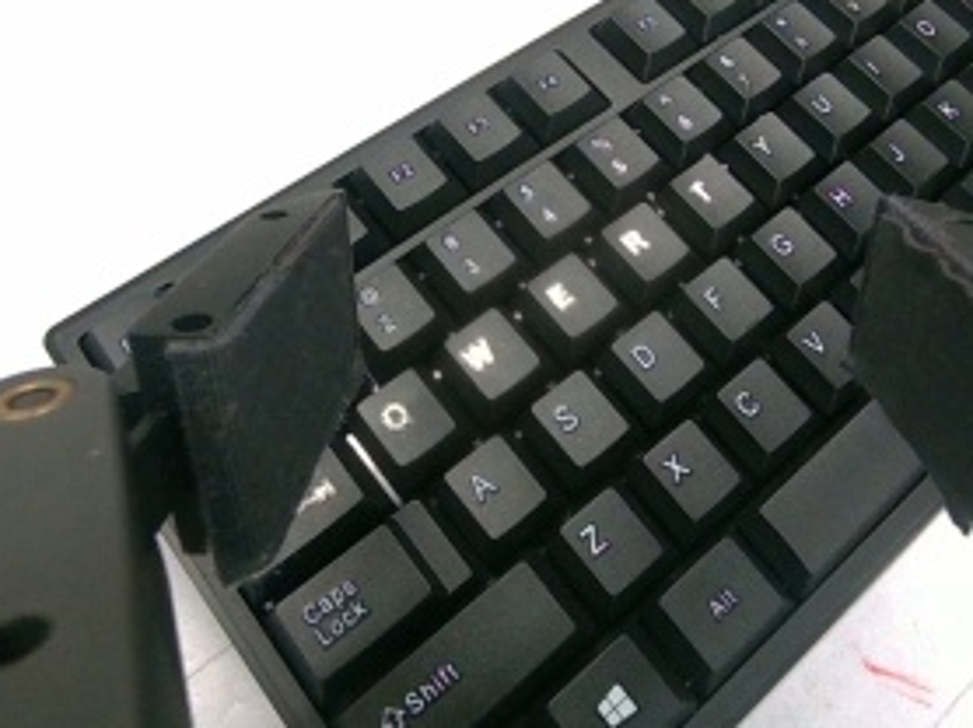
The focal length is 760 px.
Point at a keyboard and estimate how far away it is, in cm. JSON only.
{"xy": [621, 491], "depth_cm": 13.2}
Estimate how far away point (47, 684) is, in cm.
4.6
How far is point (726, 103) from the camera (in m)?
0.17
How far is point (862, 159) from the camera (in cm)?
16.4
